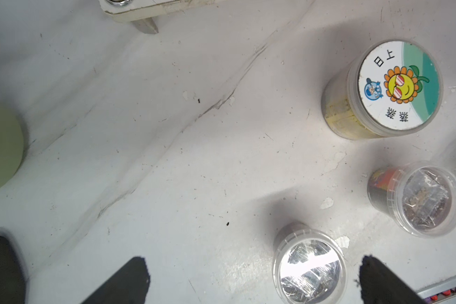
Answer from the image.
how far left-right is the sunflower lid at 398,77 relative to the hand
0.126 meters right or so.
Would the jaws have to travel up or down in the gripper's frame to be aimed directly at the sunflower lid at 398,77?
Shift up.
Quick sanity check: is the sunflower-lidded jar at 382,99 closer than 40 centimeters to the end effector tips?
Yes
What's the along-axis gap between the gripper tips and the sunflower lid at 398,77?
About 0.146 meters, forward only.
